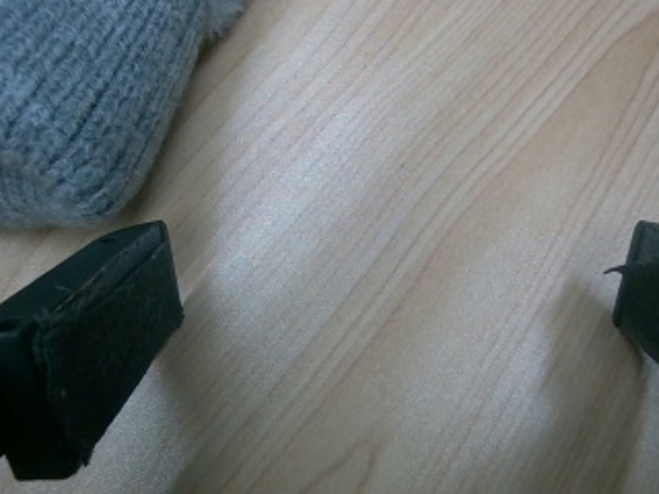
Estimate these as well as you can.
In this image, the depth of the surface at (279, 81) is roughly 0.121 m.
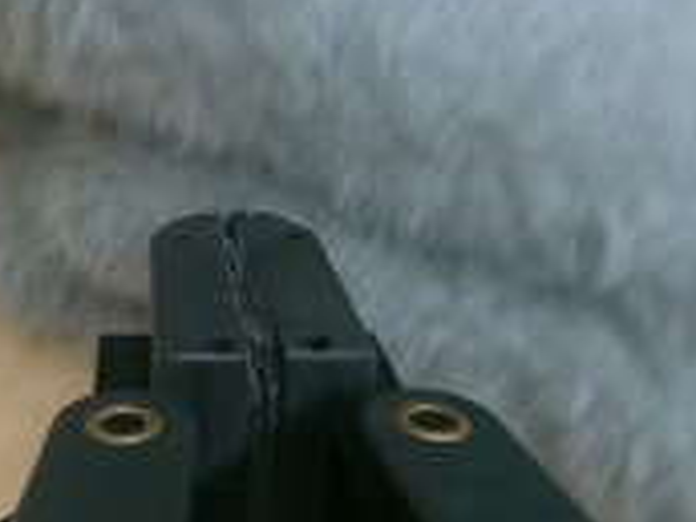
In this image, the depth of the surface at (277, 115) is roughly 0.114 m.
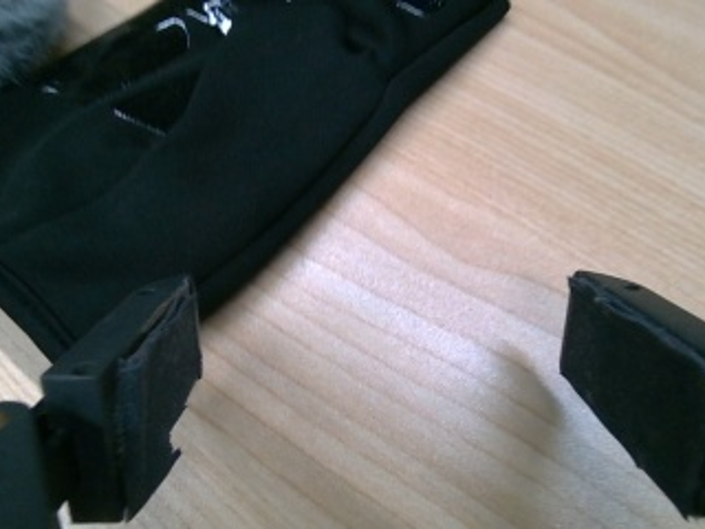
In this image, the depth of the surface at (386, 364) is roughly 0.111 m.
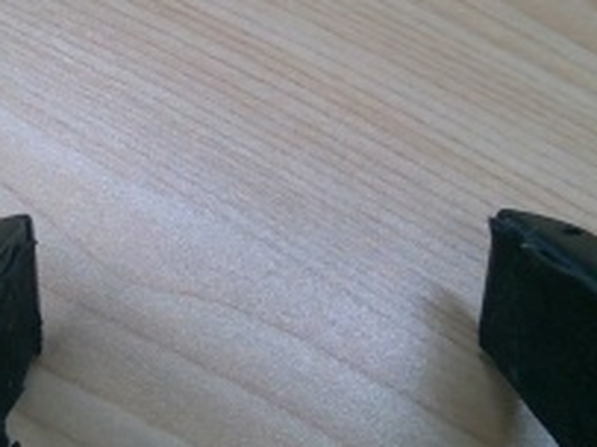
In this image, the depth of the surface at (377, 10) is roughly 0.148 m.
